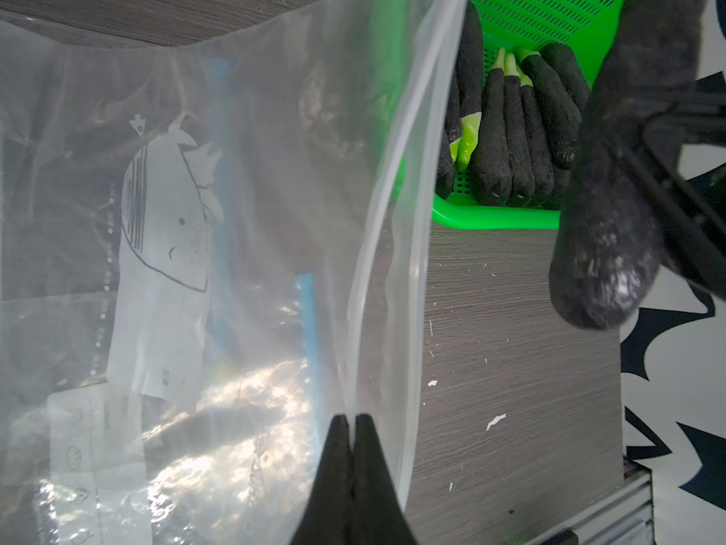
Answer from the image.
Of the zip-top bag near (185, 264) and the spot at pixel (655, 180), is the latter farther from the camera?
no

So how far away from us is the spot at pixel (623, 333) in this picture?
56.3 centimeters

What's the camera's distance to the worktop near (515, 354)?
40.3 centimeters

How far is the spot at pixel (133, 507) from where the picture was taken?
21.1 centimeters

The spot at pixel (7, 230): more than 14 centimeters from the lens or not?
yes

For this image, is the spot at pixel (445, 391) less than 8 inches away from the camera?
no

